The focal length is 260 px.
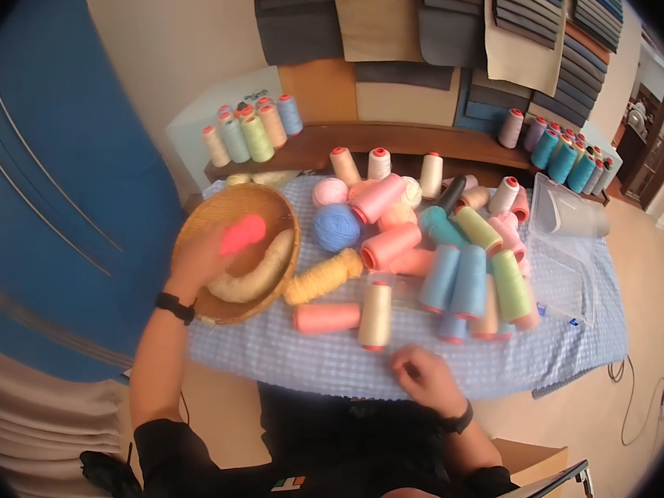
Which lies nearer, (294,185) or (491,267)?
(491,267)

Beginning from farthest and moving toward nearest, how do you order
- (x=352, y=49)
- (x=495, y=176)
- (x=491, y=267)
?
1. (x=495, y=176)
2. (x=352, y=49)
3. (x=491, y=267)

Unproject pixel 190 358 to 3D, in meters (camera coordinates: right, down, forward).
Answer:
(-0.290, 0.226, 0.436)

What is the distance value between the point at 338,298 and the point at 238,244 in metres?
0.214

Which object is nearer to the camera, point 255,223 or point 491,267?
point 491,267

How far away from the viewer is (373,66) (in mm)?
485

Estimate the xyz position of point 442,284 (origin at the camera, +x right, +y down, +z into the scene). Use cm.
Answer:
(17.8, 5.7, 38.3)

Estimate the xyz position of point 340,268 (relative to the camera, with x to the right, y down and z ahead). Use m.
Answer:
(0.014, 0.033, 0.448)

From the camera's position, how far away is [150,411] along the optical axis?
0.773 feet

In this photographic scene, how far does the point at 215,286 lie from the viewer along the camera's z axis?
45.6 cm

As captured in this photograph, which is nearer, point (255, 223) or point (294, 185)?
point (255, 223)

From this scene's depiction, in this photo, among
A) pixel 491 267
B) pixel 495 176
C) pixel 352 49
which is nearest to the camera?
pixel 491 267

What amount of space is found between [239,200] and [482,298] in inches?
21.14

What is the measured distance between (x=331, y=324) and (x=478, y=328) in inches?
9.92

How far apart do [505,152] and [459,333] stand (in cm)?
47.3

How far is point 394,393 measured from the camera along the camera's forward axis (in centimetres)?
38.7

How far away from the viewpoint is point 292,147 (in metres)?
0.599

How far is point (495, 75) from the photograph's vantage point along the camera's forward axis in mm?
369

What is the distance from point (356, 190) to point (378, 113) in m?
0.267

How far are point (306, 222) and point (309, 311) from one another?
0.229 m

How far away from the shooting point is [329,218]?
1.502 feet

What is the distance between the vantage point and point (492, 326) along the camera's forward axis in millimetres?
353

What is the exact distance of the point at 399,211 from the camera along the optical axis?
1.552 ft
